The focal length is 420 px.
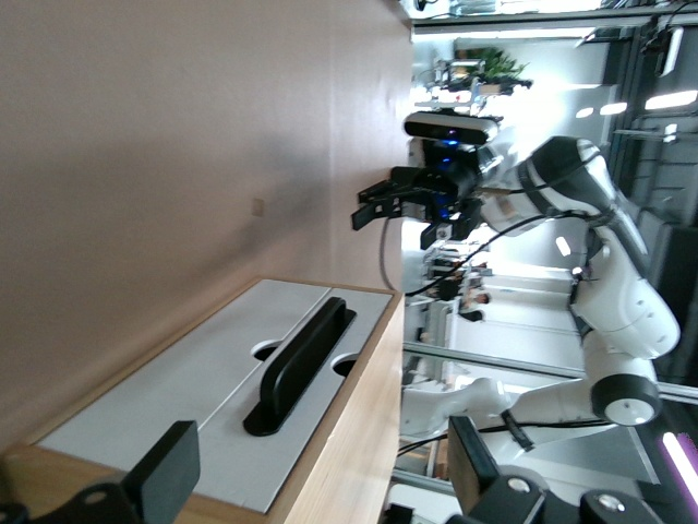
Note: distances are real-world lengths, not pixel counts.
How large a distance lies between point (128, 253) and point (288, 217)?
324mm

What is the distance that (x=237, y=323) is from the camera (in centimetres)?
46.8

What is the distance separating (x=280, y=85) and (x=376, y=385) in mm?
437

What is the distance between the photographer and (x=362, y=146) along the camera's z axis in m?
1.014

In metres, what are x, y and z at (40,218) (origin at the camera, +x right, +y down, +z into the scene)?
(-0.219, -0.034, 0.295)

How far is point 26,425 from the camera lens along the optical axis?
300 mm

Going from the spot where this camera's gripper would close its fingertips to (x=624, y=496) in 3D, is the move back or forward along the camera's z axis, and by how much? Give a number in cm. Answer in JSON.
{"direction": "back", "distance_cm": 6.9}

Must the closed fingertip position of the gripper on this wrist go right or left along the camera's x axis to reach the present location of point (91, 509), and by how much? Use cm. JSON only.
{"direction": "left", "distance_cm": 5.1}

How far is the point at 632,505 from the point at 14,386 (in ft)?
1.171

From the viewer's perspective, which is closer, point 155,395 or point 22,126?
point 22,126

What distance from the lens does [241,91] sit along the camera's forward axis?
511 mm

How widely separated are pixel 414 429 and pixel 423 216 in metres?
0.596

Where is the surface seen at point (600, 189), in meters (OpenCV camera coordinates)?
(0.340, -0.106, 0.575)

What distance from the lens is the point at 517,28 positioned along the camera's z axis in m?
1.291

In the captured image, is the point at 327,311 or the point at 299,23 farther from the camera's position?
the point at 299,23

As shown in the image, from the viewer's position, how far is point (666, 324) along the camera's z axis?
2.336 ft

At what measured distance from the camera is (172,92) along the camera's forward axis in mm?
404

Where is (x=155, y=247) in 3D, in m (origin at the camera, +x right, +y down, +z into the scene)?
(-0.189, -0.019, 0.403)

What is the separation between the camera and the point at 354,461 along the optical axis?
0.376m

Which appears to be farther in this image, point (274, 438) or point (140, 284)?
point (140, 284)

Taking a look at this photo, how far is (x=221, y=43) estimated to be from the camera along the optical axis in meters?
0.467

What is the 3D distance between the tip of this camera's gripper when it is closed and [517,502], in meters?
0.083

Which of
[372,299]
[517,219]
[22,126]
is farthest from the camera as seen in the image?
[517,219]

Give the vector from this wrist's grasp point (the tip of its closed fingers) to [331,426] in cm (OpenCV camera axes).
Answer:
(-0.6, 5.6, 14.9)

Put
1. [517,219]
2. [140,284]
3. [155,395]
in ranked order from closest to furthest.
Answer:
[155,395] → [140,284] → [517,219]

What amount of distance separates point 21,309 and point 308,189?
19.57 inches

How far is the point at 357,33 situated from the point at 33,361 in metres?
0.850
